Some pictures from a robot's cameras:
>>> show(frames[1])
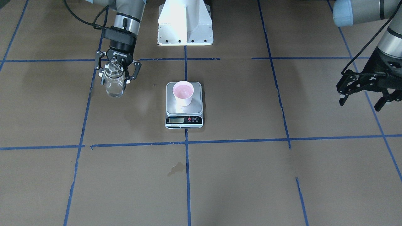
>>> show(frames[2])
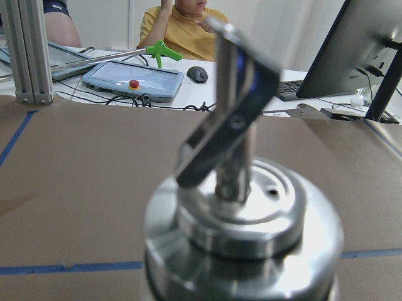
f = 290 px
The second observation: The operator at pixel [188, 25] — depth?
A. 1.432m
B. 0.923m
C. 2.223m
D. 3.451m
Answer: A
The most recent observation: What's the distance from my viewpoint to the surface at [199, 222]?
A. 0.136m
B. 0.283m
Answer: A
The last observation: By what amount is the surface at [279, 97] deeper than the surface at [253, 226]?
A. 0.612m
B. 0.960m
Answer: B
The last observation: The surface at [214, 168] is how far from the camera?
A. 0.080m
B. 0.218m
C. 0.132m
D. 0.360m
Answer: C
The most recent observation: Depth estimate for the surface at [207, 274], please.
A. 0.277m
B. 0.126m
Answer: B
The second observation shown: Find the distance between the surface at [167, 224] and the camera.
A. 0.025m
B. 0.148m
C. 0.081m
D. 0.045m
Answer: B
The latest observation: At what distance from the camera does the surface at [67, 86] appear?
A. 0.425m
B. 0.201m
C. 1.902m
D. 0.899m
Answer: D
